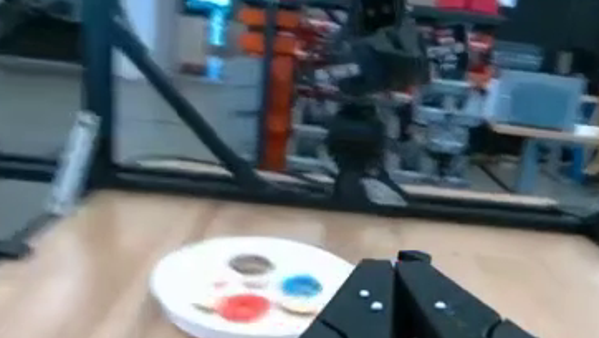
* **3D dist pixel 594,318 to the white plate @ 179,277:** 16 inches.
* **pixel 105,262 camera depth:** 22 inches.
* **pixel 411,80 distance to camera:** 22 inches.
